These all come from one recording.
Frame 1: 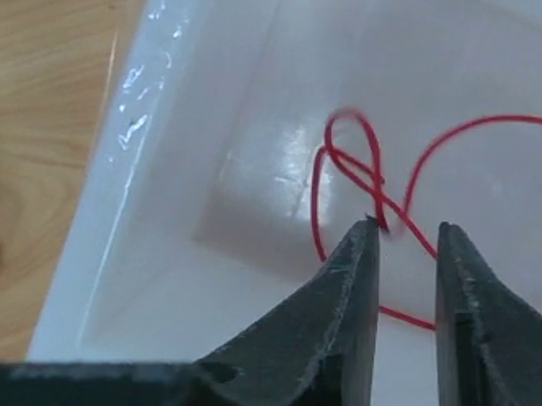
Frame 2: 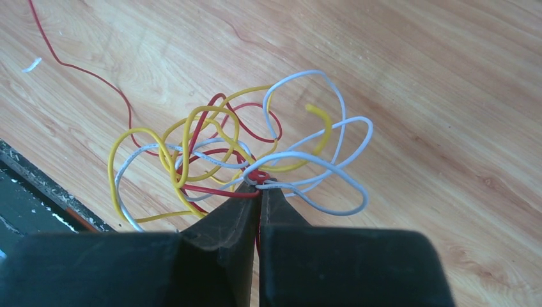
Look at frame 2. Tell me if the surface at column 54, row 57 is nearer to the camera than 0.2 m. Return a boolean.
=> false
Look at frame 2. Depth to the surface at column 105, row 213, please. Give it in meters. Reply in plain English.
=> Along the camera's viewing axis, the surface at column 105, row 213 is 0.303 m out.
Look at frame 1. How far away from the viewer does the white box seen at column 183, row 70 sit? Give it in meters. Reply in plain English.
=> Measured from the camera, the white box seen at column 183, row 70 is 0.140 m away.
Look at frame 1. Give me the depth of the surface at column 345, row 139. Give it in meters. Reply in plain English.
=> The surface at column 345, row 139 has a depth from the camera of 0.212 m.
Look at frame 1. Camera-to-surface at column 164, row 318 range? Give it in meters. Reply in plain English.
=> Measured from the camera, the surface at column 164, row 318 is 0.234 m away.
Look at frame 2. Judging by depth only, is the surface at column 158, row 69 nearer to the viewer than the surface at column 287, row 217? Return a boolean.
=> false
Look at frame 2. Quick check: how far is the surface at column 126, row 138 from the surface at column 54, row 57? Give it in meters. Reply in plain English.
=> Measured point to point, the surface at column 126, row 138 and the surface at column 54, row 57 are 0.111 m apart.
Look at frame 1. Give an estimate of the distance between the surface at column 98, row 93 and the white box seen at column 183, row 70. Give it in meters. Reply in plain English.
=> Measured point to point, the surface at column 98, row 93 and the white box seen at column 183, row 70 are 0.092 m apart.
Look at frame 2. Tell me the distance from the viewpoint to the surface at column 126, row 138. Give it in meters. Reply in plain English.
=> The distance from the camera to the surface at column 126, row 138 is 0.269 m.
